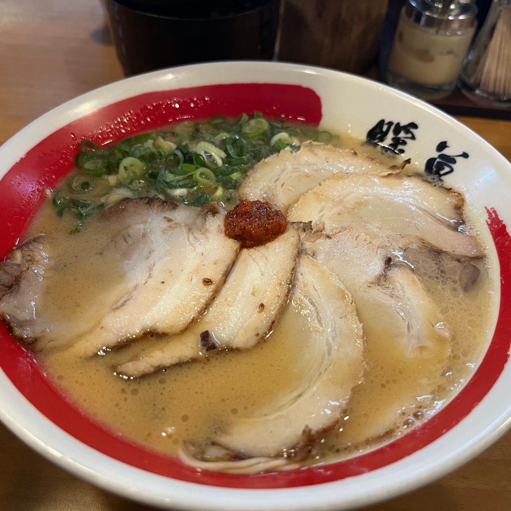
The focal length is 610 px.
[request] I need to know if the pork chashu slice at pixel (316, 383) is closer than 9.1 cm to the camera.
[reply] No
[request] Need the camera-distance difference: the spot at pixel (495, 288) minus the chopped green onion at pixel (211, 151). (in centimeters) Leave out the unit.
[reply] -4.9
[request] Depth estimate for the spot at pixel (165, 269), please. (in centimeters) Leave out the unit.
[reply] 23.5
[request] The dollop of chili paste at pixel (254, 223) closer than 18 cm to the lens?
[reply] No
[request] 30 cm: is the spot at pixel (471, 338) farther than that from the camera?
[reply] No
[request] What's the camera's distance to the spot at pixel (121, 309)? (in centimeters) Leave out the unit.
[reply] 22.5
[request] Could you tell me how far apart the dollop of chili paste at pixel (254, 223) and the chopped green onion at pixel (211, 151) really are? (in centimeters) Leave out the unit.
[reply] 6.7
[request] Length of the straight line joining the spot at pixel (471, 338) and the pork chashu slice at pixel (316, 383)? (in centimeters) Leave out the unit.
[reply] 6.5
